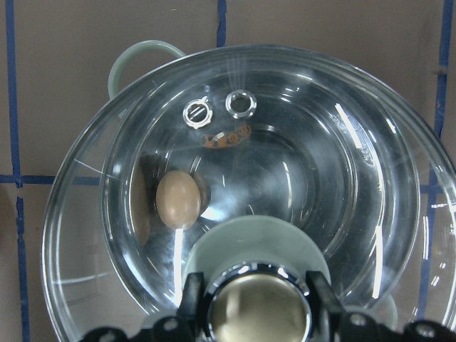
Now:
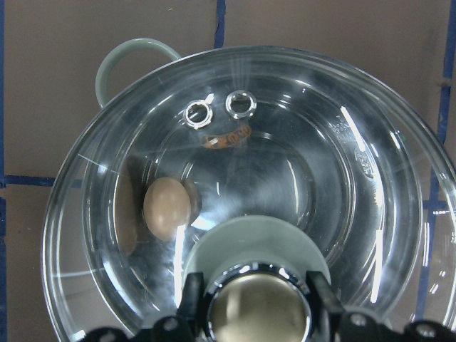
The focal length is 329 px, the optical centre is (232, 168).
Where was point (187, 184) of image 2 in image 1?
[196, 177]
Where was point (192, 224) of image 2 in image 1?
[202, 215]
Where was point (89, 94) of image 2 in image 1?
[99, 94]
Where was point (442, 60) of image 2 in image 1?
[438, 49]
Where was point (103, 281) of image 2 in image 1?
[122, 268]
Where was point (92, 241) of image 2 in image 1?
[111, 232]
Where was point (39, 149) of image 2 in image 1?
[53, 149]
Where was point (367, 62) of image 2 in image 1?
[365, 53]
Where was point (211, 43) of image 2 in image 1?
[213, 41]
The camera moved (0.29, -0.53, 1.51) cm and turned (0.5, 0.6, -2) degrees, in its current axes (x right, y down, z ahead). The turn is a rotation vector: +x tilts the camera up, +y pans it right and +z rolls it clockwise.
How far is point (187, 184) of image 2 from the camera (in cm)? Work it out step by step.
Same point in image 1: (196, 177)
Lens distortion: small
With the camera's turn undone = (196, 177) rotated by (-0.5, -0.6, 2) degrees = (192, 179)
Disparity in x = 192 - 187 = 5 px, too small to triangulate
Depth by eye ~ 29.6 cm
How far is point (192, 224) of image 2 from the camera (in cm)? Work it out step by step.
Same point in image 1: (202, 215)
Lens distortion: small
With the camera's turn undone = (202, 215) rotated by (-0.5, -0.6, 2) degrees = (197, 217)
Disparity in y = 217 - 224 = -7 px, too small to triangulate
Depth by eye ~ 29.6 cm
